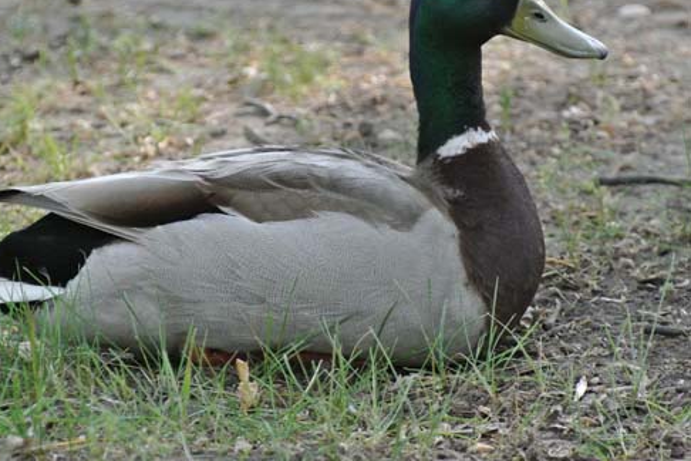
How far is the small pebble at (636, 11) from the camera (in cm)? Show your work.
Opposite edges: (617, 11), (651, 10)
Real span ~ 16.9 cm
Span in pixels = sqrt((651 - 617)**2 + (11 - 10)**2) = 34 px
Focal length ~ 2960 px
Depth = focal length * real span / span in pixels = 2960 * 16.9 / 34 = 1471.3 cm
